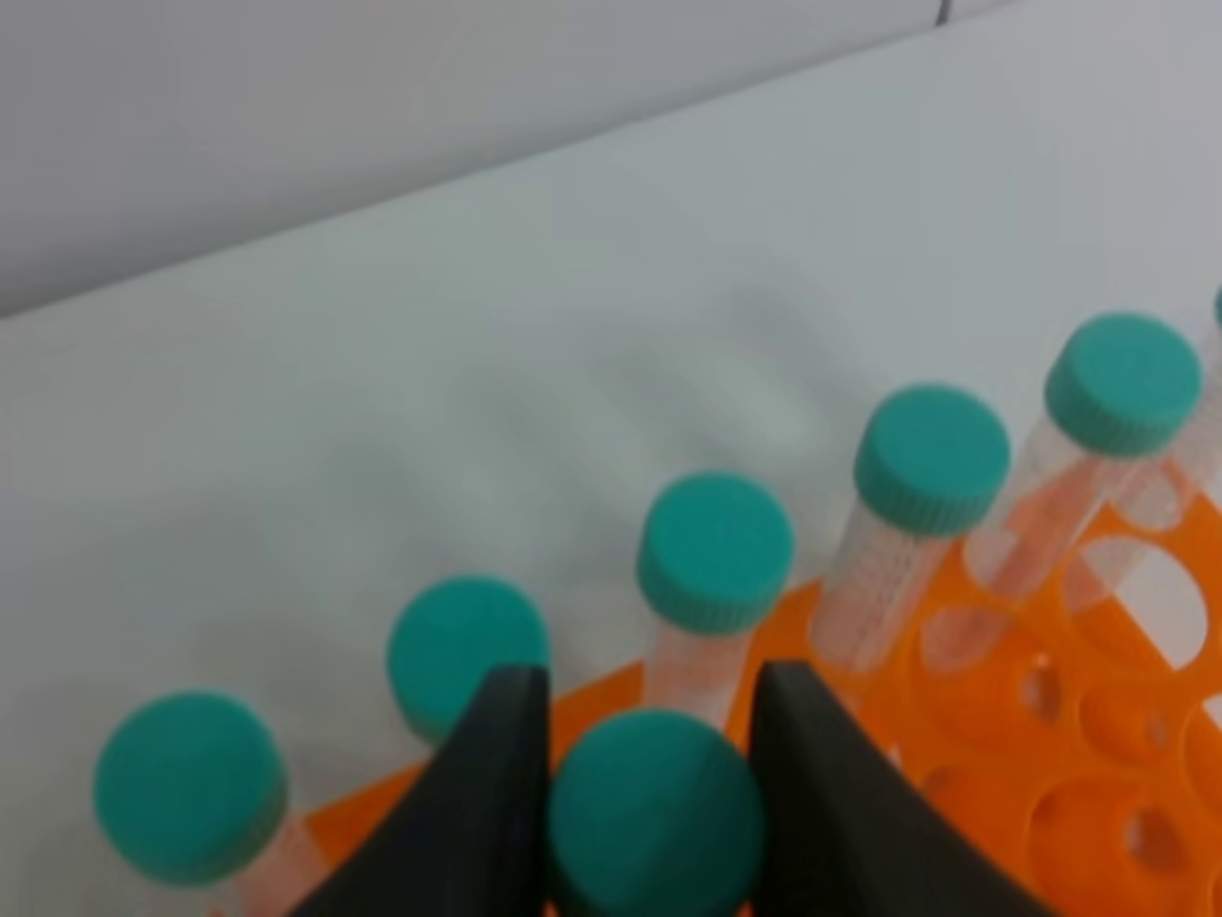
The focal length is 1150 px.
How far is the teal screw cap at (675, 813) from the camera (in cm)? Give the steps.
Real size ≈ 1.8 cm
Endpoints: (548, 813), (762, 813)
Size in pixels = 762 − 548 = 214 px
Distance = focal length × real size / size in pixels = 1150 × 1.8 / 214 = 9.7 cm
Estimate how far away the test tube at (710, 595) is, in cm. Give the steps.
Real size ≈ 1.5 cm
Endpoints: (637, 571), (765, 614)
Size in pixels = √((765 − 637)² + (614 − 571)²) = 135 px
Distance = focal length × real size / size in pixels = 1150 × 1.5 / 135 = 12.8 cm
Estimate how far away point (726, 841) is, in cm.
9.2
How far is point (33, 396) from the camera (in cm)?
24.7
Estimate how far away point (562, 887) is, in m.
0.093
